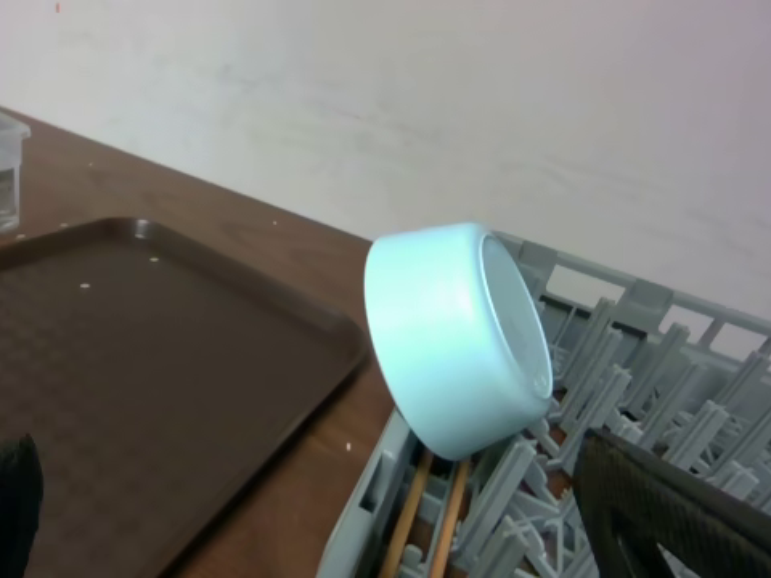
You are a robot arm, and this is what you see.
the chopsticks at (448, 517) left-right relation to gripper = Right.
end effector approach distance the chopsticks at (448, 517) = 13.3 cm.
